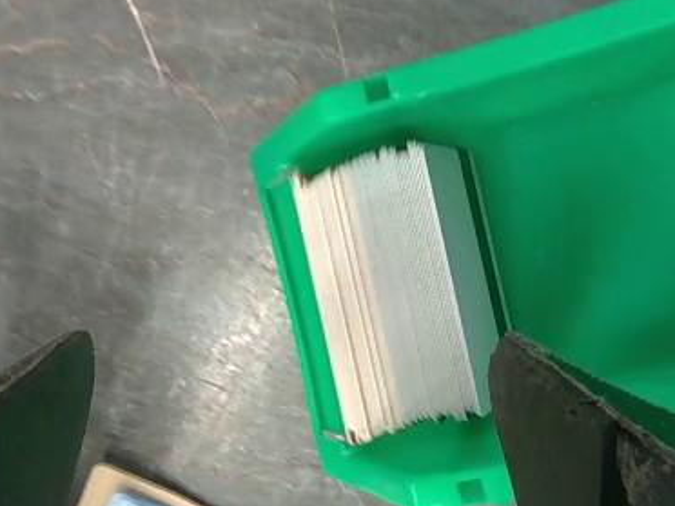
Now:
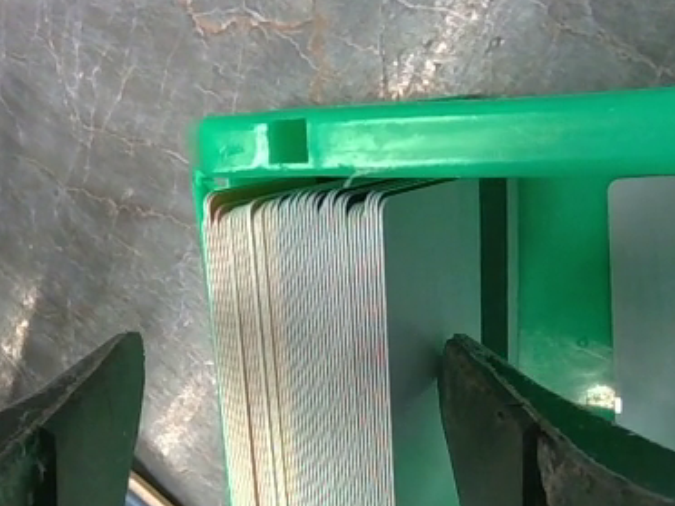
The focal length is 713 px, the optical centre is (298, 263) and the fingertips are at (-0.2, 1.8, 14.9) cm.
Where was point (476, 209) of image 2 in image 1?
[460, 173]
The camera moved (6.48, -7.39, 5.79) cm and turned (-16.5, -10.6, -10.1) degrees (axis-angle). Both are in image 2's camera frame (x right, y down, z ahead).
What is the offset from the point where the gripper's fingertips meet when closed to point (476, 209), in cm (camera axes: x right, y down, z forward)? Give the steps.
In image 1: (460, 173)
Lens distortion: small
Corrected for the turn = (460, 173) rotated by (16.5, 10.6, 10.1) degrees = (662, -15)
Disparity in y = -15 - 209 = -224 px
Pixels from centre = -15 - 263 = -278 px
Depth = (focal length × move down - pixels from centre × move ahead) / disparity = (713 × (-7.39) - (-278) × 5.79) / (-224) = (-5269.07 - (-1609.62)) / (-224) = -3659.45 / (-224) = 16.3 cm
Right of the camera = (x - centre x) × depth / focal length = (476 - 298) × 16.3 / 713 = 4.1 cm
Down from the camera = (y - centre y) × depth / focal length = (209 - 263) × 16.3 / 713 = -1.2 cm
Offset = (right, down, depth) - fingertips = (4.1, -1.2, 16.3) - (-0.2, 1.8, 14.9) = (4.3, -3.0, 1.4) cm
Between the fingers? no
